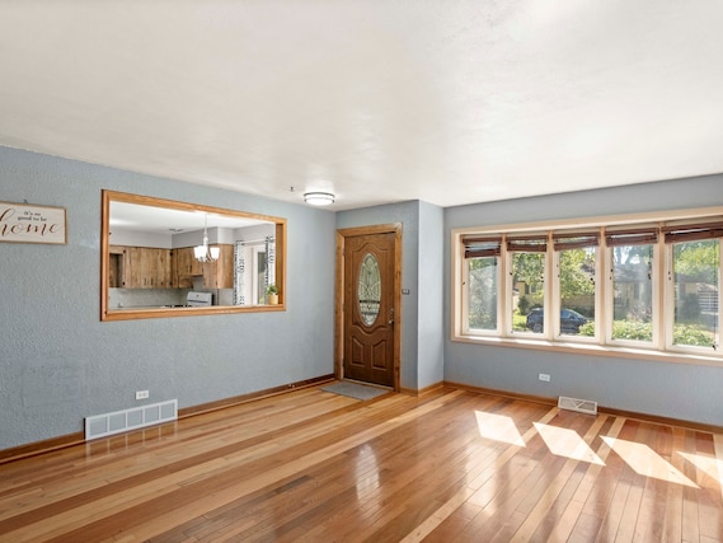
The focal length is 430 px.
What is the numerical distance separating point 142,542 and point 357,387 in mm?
3680

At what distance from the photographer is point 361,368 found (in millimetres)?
6146

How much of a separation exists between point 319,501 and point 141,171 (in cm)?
344

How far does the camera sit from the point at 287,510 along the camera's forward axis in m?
2.71

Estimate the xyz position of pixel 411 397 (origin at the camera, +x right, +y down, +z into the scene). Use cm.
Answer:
(63, 160, 539)

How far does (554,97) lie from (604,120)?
587 mm

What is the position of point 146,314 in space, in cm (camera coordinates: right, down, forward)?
(-216, 44, 434)

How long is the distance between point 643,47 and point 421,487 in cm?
292

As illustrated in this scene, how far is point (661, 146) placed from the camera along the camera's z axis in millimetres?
3285

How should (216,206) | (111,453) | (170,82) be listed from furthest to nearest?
1. (216,206)
2. (111,453)
3. (170,82)

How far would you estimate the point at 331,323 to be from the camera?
20.8 ft

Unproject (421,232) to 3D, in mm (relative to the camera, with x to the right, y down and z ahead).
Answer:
(786, -515, 5544)

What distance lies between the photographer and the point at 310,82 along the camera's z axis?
2.32 meters

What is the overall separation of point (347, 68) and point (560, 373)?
4.36 meters

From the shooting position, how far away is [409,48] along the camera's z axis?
6.41ft

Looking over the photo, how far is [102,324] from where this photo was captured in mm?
4033

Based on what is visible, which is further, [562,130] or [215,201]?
[215,201]

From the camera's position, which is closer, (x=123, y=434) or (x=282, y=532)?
(x=282, y=532)

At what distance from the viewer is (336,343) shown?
6.37 meters

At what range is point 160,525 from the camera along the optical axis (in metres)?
2.55

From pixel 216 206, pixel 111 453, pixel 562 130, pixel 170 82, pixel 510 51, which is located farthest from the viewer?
pixel 216 206

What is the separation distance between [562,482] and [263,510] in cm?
213

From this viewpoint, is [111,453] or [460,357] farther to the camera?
[460,357]
